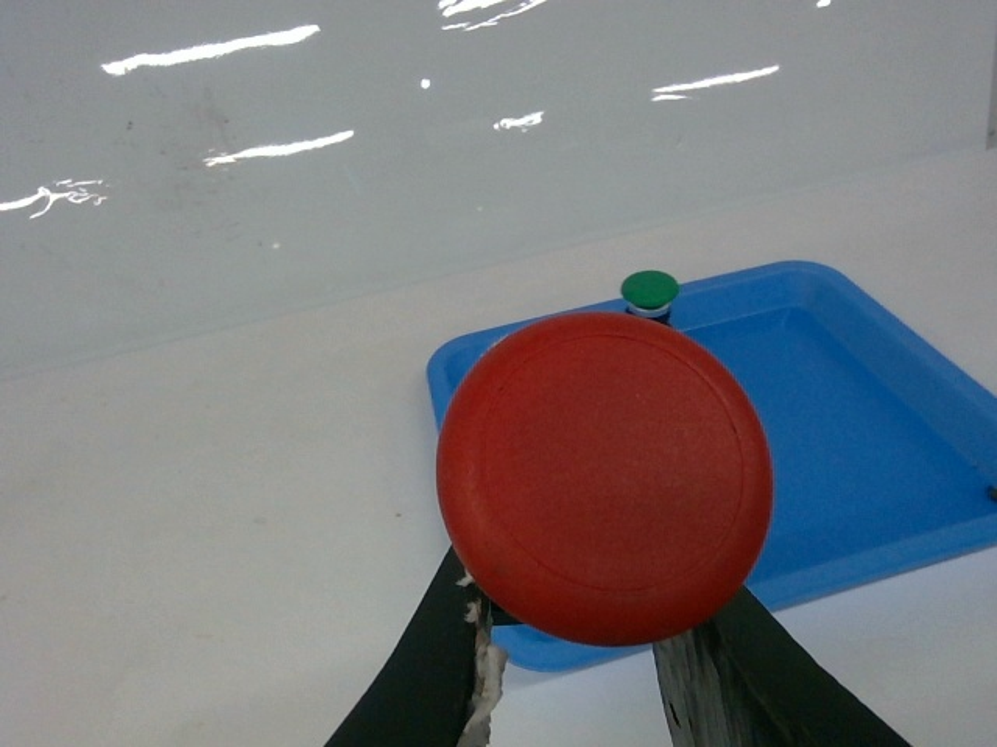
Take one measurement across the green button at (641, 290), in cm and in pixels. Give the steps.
True size ~ 3.6 cm
Edges: (621, 284), (673, 301)
Apparent size = sqrt((673 - 621)**2 + (301 - 284)**2) = 55 px
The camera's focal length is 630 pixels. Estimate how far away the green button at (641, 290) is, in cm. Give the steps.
Depth = focal length * true size / apparent size = 630 * 3.6 / 55 = 41.2 cm
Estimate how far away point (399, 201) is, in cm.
59.0
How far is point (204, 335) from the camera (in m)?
0.58
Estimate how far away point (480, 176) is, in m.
0.60
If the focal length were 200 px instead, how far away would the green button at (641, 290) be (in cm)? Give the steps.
Depth = focal length * true size / apparent size = 200 * 3.6 / 55 = 13.1 cm
